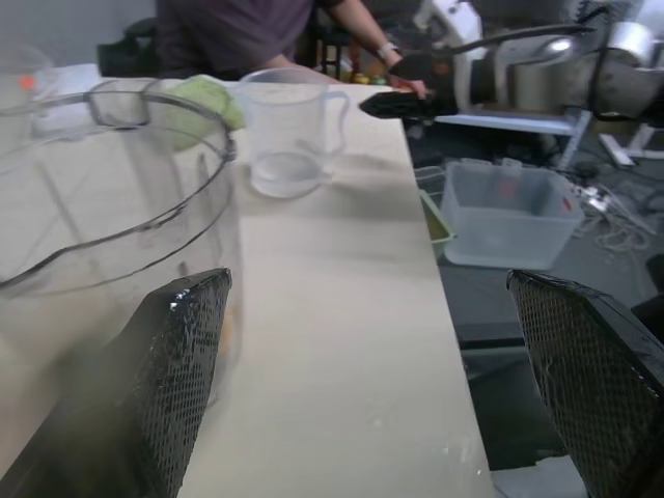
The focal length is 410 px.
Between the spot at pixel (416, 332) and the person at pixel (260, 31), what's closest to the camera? the spot at pixel (416, 332)
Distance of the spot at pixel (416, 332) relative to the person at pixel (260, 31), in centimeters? 82.1 centimeters
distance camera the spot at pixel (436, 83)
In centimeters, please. 39.5 centimeters
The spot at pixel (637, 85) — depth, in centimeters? 31.5 centimeters
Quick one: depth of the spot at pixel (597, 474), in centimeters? 6.6 centimeters
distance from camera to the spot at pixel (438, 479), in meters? 0.240 meters
